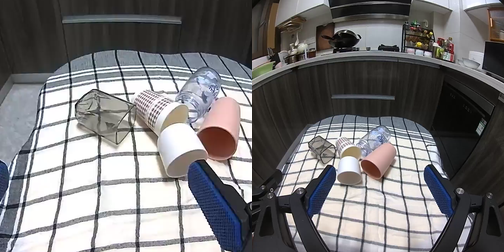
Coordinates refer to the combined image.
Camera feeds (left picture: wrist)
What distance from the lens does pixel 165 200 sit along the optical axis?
0.307 m

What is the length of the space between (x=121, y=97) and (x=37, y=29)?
2.635 feet

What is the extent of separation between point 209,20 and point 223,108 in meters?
0.782

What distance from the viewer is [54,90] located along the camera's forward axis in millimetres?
472

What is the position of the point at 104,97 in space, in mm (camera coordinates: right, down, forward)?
(-45, -59, 452)

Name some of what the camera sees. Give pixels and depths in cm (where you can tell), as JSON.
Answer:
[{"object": "smoky square cup", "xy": [104, 116], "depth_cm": 41.7}, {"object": "plaid paper cup", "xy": [159, 110], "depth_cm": 35.2}, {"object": "checked cloth", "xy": [100, 214], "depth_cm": 29.0}, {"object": "clear printed glass", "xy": [200, 90]}, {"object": "white cup", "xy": [180, 149], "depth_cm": 30.0}, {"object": "pink cup", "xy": [221, 129]}]

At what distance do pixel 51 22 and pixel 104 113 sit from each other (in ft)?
2.563

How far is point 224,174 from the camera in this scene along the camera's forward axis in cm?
33.5

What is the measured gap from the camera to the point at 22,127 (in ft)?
3.346

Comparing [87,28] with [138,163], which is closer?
[138,163]

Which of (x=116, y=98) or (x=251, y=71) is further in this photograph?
(x=251, y=71)

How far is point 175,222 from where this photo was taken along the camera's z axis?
0.281 m

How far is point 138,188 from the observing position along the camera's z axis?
321mm

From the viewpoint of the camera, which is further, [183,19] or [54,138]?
[183,19]

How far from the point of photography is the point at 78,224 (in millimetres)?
277

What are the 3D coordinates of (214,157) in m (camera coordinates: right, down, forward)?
(0.154, 0.057, 0.354)

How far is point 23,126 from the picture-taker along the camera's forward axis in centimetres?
102.4

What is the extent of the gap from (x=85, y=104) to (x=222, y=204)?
377mm
